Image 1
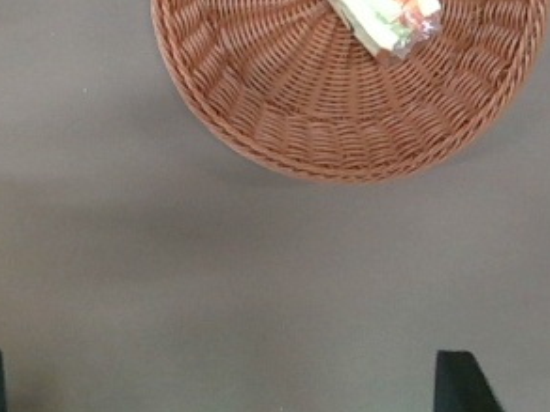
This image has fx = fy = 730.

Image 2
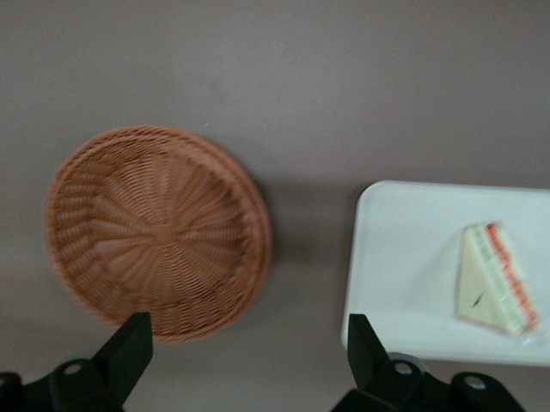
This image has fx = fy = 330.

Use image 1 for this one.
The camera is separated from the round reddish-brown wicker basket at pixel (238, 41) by 57.6 centimeters.
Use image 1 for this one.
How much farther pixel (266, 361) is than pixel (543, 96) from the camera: 10.7 centimeters.
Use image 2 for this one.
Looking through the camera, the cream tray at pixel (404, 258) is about 47.5 centimeters away.
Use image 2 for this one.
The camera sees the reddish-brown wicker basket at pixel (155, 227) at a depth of 46.1 centimeters.
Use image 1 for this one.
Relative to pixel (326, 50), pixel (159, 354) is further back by 13.1 centimeters.
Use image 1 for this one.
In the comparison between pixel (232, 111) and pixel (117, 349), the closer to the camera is pixel (232, 111).
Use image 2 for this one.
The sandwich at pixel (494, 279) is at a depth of 41.2 centimeters.
